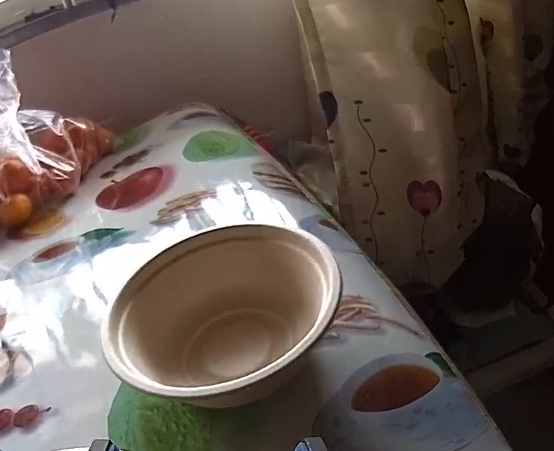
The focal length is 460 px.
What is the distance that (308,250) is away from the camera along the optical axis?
10.00 inches

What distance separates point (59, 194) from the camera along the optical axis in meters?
0.490

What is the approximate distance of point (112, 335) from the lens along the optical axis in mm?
226

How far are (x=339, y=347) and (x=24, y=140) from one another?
43.9 centimetres

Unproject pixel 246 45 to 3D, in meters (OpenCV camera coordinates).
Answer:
(-0.040, -0.301, 0.719)

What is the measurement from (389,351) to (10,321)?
294mm

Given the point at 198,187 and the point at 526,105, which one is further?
the point at 526,105

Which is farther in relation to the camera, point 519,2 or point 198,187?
point 519,2

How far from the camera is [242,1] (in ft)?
2.251

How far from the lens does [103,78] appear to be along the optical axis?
2.192 feet

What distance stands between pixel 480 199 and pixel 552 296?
0.348 meters

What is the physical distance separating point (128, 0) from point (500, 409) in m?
0.941

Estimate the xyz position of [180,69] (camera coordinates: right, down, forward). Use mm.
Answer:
(-145, -257, 703)

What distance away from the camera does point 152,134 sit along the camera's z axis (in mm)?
613

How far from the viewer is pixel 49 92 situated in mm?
647

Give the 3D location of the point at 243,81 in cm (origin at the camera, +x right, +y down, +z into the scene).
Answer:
(-4.8, -24.3, 74.2)

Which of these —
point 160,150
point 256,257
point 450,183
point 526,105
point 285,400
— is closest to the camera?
point 285,400

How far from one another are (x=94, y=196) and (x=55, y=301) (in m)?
0.192

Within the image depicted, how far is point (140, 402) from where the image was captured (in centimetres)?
24.2

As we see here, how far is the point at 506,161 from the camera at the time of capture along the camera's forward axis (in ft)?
2.691

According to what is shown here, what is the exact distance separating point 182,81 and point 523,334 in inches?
26.43

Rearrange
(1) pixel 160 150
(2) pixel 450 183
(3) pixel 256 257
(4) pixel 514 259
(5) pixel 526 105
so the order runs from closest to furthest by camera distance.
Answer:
(3) pixel 256 257 < (2) pixel 450 183 < (1) pixel 160 150 < (4) pixel 514 259 < (5) pixel 526 105

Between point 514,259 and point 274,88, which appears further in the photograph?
point 274,88
